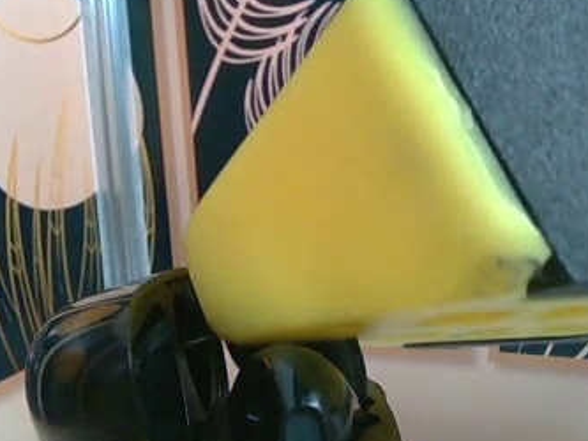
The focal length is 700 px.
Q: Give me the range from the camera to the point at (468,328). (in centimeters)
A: 7.8
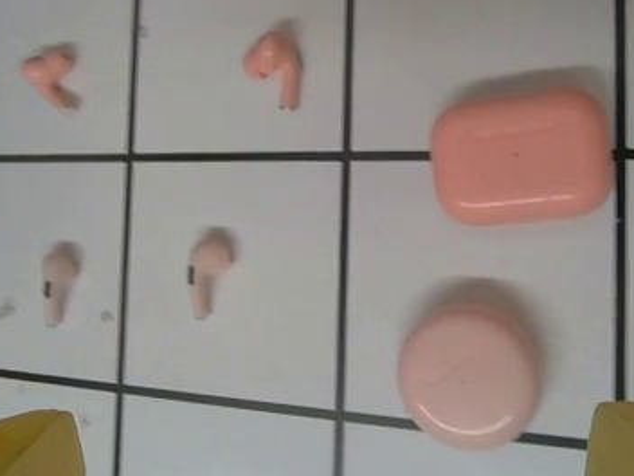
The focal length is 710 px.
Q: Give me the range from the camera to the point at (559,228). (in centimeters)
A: 25.2
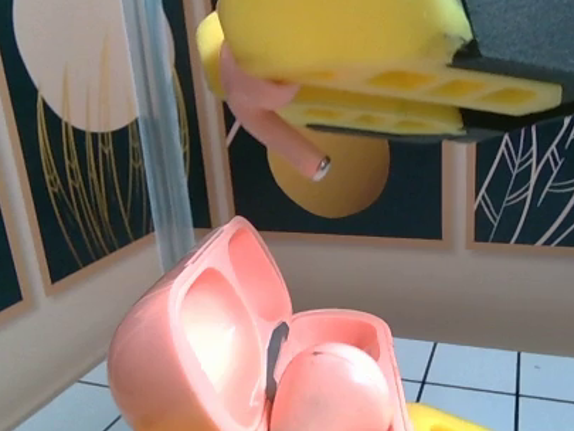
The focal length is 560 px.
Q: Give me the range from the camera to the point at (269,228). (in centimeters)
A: 83.5
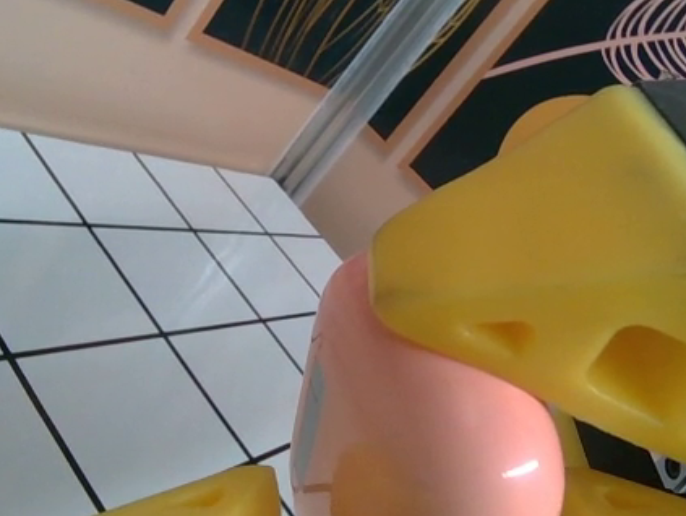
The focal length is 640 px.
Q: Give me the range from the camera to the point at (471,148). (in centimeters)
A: 70.2
